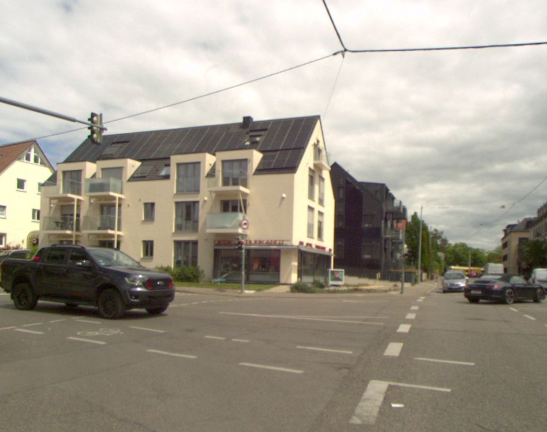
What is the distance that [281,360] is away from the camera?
7624mm

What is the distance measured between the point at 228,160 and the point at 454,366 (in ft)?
90.3

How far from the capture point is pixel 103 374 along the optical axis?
6700 millimetres

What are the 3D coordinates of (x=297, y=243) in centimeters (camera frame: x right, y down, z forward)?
(159, 185, 3146)

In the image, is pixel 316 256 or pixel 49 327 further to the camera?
pixel 316 256

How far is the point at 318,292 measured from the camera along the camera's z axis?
2641 cm

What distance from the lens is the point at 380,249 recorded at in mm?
46269

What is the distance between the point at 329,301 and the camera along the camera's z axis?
21.3 metres

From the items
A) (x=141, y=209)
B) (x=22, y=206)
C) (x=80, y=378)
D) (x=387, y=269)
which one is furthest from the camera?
(x=22, y=206)

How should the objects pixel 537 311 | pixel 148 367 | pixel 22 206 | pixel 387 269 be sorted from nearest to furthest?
pixel 148 367 → pixel 537 311 → pixel 387 269 → pixel 22 206

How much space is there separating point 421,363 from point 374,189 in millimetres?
42429

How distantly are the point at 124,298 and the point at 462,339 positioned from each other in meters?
7.71

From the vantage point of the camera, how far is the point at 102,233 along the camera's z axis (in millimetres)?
35494

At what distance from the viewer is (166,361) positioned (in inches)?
303

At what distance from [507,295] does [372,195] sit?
94.8ft

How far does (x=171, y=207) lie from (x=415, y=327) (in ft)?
83.7

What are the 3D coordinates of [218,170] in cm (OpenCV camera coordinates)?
(-378, -306, 3347)

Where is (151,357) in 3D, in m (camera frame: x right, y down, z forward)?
(-2.06, 2.38, 7.89)

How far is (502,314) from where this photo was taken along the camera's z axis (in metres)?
15.5

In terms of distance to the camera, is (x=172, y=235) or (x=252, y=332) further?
(x=172, y=235)

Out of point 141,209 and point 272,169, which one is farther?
point 141,209

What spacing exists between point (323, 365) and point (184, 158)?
1137 inches

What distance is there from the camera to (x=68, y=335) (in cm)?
994
